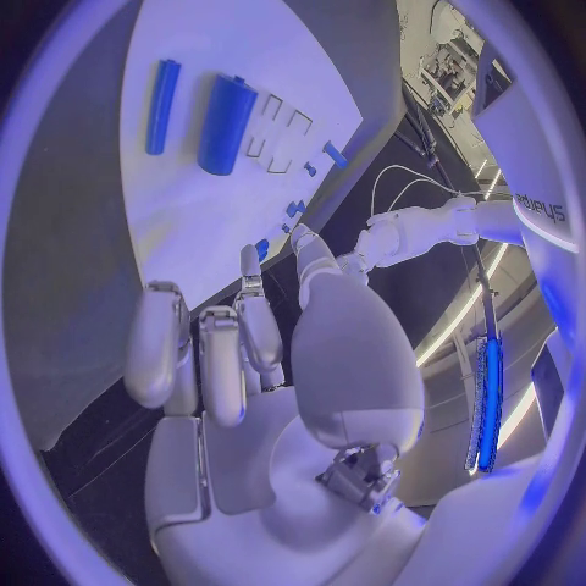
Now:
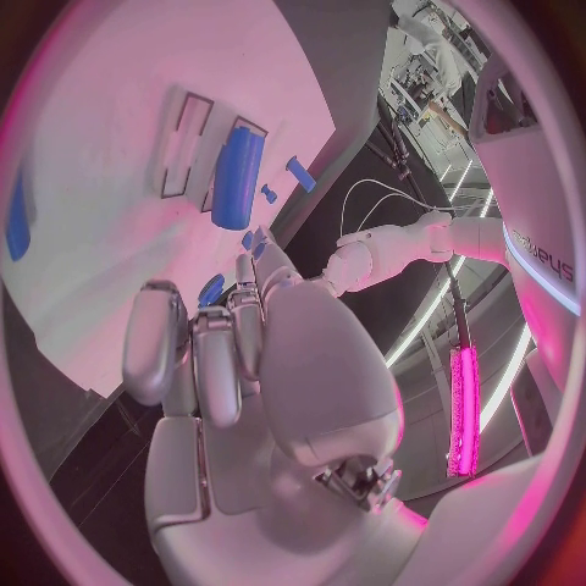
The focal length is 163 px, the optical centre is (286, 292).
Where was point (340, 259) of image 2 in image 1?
[369, 234]
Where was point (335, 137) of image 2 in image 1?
[363, 126]
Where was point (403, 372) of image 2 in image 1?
[432, 376]
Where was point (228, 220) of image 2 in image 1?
moved
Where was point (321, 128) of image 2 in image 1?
[349, 118]
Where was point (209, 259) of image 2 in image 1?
[261, 218]
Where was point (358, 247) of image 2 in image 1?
[386, 225]
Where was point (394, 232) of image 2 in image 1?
[421, 213]
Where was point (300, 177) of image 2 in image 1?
[336, 158]
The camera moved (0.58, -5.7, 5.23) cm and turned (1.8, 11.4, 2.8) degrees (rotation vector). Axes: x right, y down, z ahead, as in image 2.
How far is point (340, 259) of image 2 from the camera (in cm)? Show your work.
In image 1: (369, 234)
Lens distortion: too large to triangulate
Depth by eye ≈ 33.6 cm
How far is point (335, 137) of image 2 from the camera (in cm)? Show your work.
In image 1: (363, 126)
Lens distortion: too large to triangulate
Depth by eye ≈ 26.3 cm
